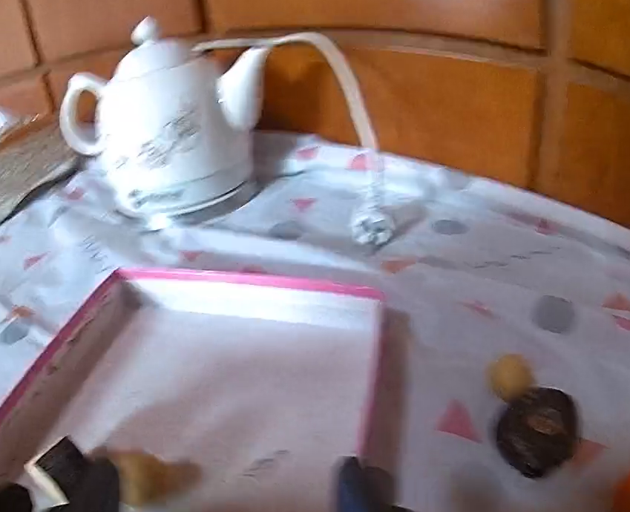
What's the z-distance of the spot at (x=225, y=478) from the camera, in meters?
0.196 meters

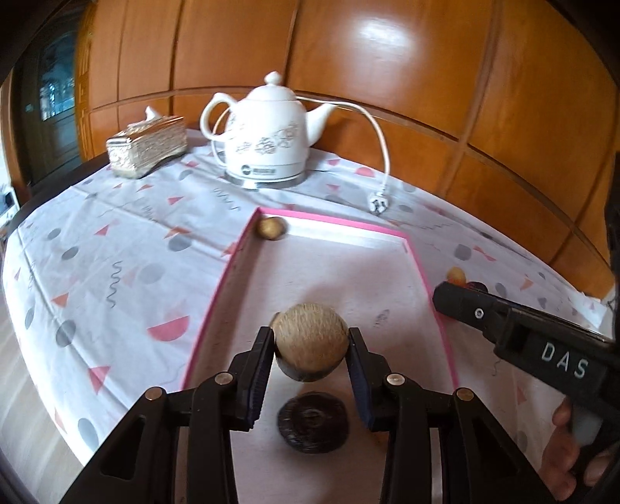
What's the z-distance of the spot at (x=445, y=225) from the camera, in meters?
0.388 meters

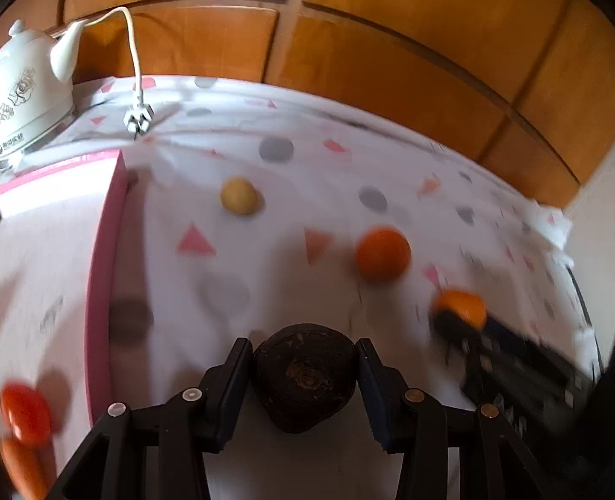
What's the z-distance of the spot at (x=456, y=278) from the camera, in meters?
0.215 meters

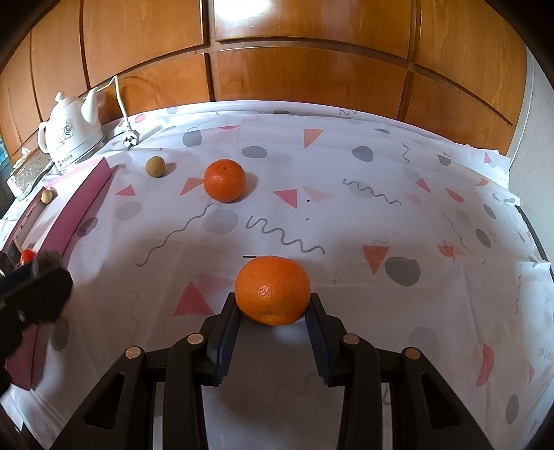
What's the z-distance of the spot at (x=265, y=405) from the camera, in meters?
0.087 meters

